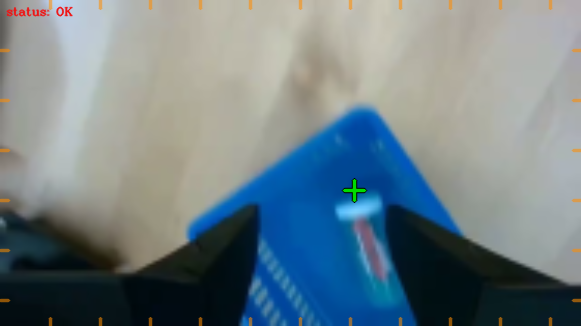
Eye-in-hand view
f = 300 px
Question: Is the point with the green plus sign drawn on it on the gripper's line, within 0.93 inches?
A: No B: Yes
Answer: A

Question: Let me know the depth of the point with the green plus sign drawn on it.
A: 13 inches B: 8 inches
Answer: B

